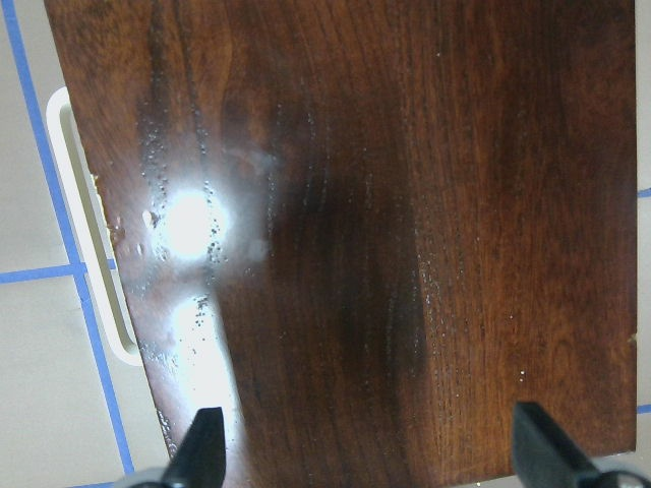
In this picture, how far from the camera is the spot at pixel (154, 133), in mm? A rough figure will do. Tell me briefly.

I'd say 215 mm.

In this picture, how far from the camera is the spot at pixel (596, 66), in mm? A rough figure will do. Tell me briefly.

I'd say 218 mm.

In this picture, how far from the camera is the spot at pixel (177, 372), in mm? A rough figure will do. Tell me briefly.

I'd say 243 mm.

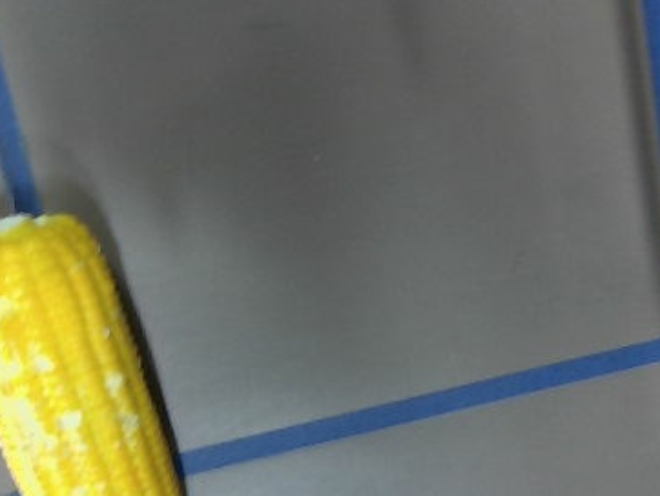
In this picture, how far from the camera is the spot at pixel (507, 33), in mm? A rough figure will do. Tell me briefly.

I'd say 307 mm.

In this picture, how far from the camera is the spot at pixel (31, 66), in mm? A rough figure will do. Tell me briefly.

I'd say 284 mm.

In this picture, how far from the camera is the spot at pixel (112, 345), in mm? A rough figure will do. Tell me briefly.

I'd say 268 mm.

